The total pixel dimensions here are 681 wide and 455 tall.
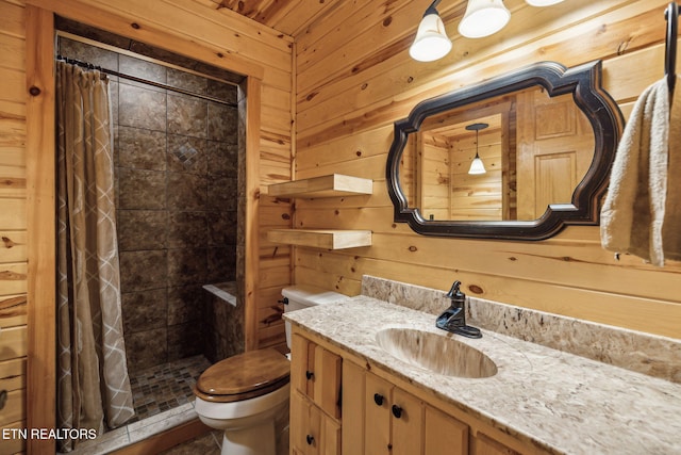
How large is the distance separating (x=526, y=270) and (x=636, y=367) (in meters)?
0.36

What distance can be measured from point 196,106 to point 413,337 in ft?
8.73

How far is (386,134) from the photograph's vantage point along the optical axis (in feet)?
4.88

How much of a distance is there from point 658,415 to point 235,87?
10.9 ft

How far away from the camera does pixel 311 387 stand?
109 centimetres

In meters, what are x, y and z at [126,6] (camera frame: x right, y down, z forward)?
(-1.10, -1.13, 1.50)

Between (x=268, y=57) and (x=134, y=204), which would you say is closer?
(x=268, y=57)

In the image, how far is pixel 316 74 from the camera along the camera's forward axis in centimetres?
193

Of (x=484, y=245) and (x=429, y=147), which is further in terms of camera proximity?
(x=429, y=147)

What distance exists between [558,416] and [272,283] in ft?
5.46

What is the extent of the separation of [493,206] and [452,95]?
1.61 ft

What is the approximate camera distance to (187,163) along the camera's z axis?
2600 millimetres

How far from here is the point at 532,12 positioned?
102 cm

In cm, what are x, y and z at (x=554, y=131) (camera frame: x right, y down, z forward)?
(70, -31, 96)

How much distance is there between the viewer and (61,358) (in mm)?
1507

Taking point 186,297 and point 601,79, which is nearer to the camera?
point 601,79

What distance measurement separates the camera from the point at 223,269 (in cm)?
283

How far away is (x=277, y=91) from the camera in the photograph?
80.2 inches

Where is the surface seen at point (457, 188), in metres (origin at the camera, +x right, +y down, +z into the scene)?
(0.49, -0.17, 1.23)

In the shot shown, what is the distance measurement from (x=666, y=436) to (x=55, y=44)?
2516 mm

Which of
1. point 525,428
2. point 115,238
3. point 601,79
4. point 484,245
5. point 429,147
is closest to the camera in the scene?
point 525,428

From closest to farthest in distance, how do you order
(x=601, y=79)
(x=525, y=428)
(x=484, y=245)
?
1. (x=525, y=428)
2. (x=601, y=79)
3. (x=484, y=245)

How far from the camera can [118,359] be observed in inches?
69.2
